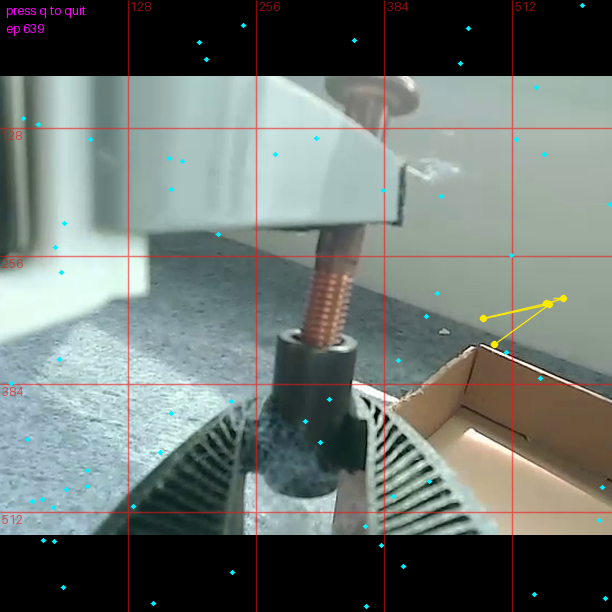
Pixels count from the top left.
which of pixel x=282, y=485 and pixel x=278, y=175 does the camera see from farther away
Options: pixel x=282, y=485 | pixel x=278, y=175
pixel x=282, y=485
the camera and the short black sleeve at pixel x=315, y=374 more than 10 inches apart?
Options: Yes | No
No
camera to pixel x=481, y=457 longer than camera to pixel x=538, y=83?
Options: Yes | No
No
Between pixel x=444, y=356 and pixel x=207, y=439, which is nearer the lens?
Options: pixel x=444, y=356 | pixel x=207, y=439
pixel x=207, y=439
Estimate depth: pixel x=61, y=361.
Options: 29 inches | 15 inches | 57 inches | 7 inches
15 inches
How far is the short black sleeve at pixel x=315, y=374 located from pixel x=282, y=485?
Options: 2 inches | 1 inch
1 inch
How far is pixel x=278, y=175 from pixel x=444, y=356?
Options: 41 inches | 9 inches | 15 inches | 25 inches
15 inches
